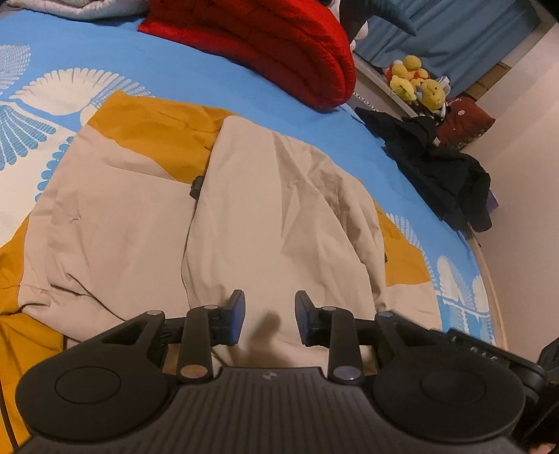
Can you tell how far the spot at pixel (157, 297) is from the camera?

~16.2 centimetres

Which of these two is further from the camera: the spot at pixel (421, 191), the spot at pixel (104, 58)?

the spot at pixel (421, 191)

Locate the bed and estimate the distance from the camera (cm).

(210, 70), 42.9 centimetres

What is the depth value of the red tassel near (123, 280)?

I don't see the red tassel anywhere in the frame.

